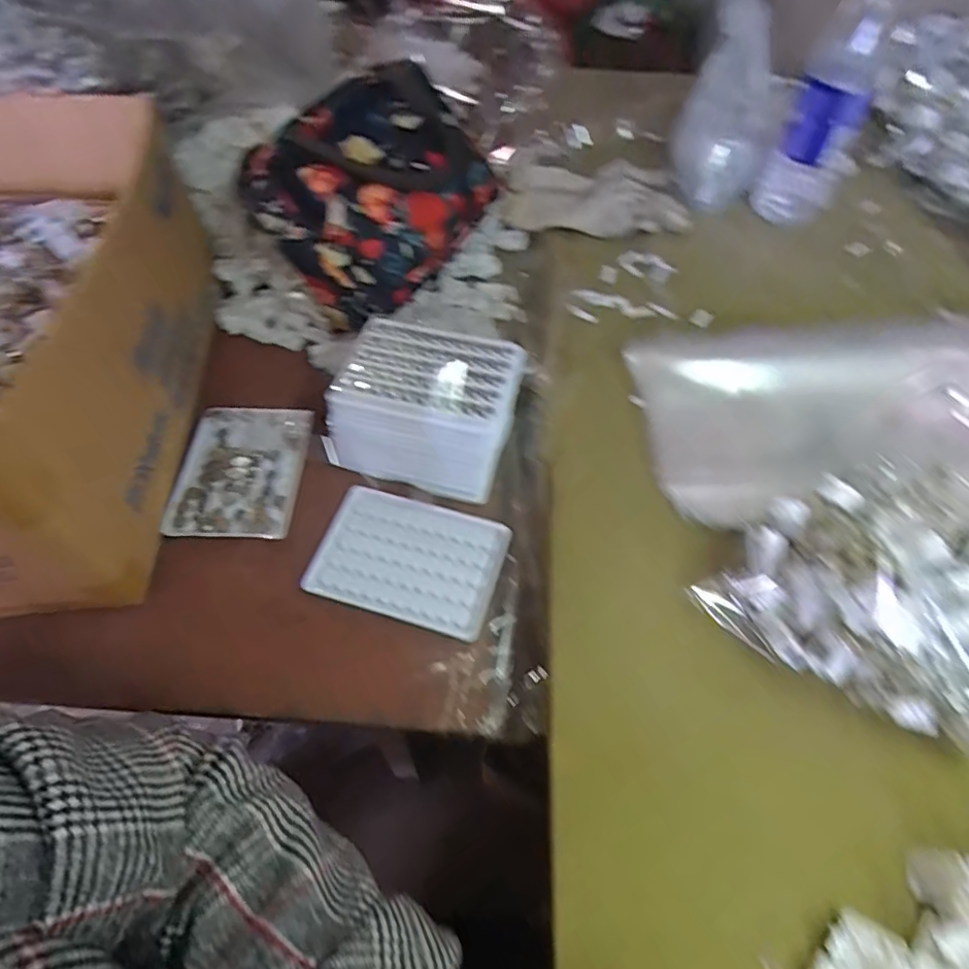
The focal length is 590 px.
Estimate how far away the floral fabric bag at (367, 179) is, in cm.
55.2
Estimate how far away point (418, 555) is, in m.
0.436
